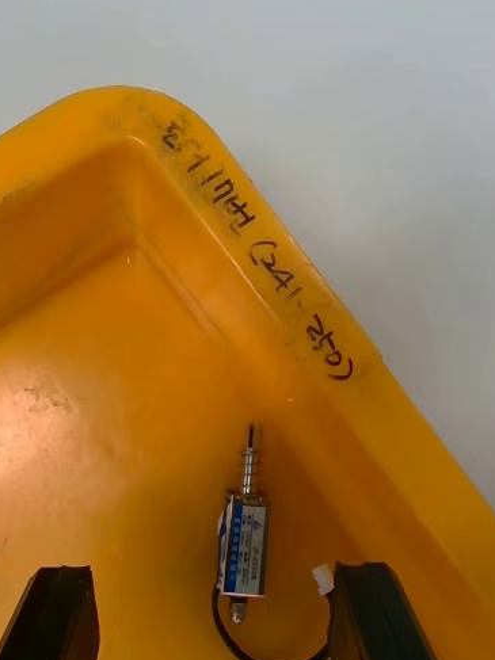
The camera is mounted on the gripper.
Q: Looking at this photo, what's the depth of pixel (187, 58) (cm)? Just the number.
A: 20.7
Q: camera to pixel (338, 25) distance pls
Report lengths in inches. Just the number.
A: 8.7
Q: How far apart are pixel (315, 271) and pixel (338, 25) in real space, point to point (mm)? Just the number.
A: 148
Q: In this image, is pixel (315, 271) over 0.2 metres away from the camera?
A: no
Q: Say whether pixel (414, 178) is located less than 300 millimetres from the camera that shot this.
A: yes
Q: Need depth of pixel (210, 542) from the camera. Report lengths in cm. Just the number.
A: 17.8
